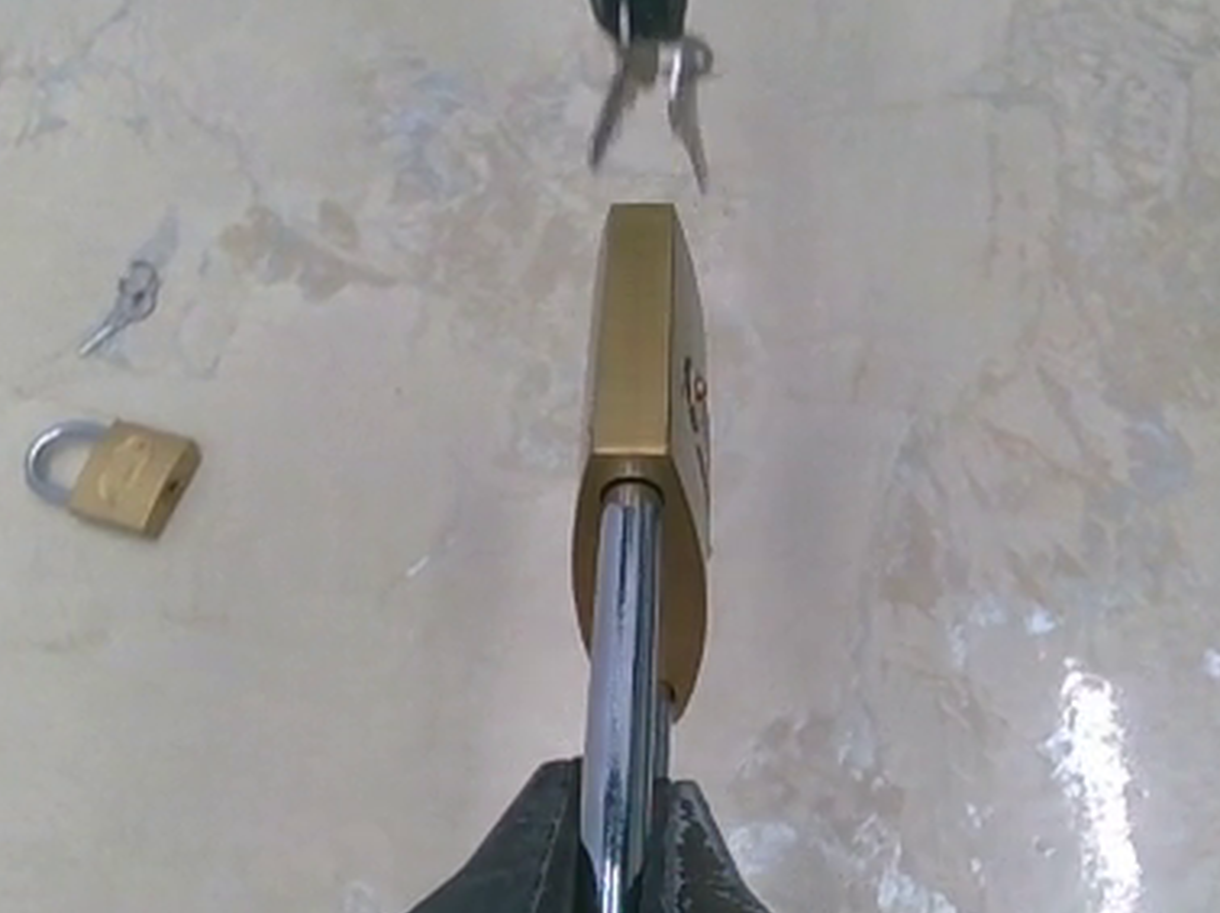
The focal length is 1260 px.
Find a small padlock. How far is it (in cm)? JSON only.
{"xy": [137, 475], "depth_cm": 42.5}
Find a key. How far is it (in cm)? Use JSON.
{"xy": [143, 282], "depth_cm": 47.3}
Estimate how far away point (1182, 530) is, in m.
0.41
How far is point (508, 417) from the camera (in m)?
0.44
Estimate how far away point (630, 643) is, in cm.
13.0
